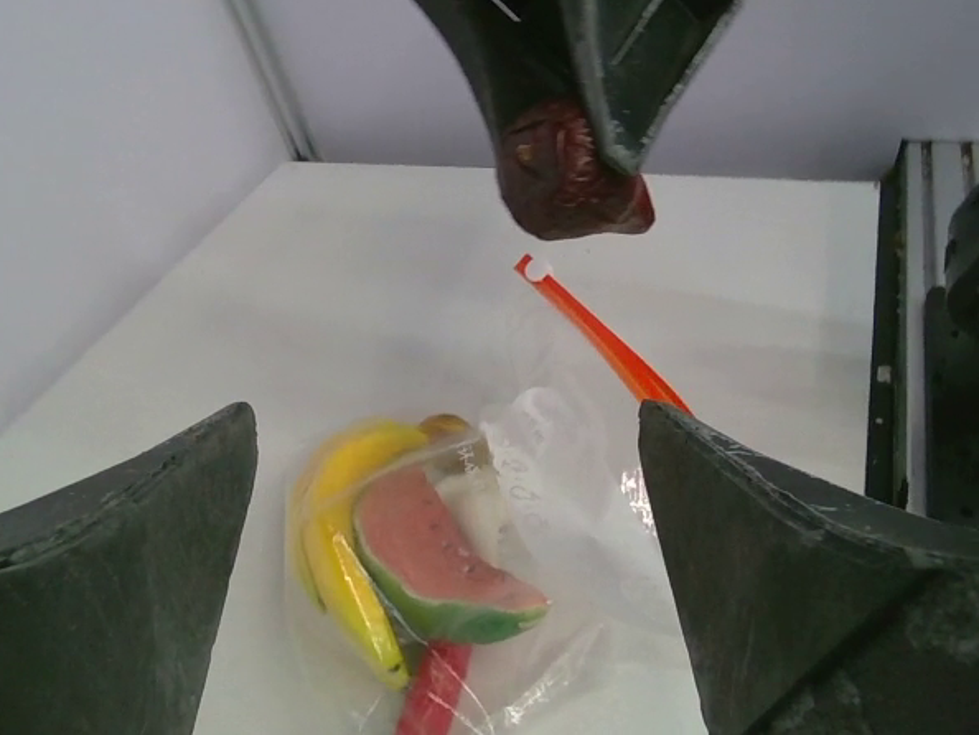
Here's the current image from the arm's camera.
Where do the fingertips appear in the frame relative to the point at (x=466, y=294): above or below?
Below.

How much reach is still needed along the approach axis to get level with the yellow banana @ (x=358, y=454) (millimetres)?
~124mm.

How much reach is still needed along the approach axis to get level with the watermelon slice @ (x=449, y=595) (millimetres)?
~29mm.

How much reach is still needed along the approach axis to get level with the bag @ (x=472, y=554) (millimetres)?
~57mm.

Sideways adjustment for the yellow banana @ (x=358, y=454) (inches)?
Left: 2.3in.

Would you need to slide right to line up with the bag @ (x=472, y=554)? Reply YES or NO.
YES.

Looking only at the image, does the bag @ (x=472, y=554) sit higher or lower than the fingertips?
Lower.

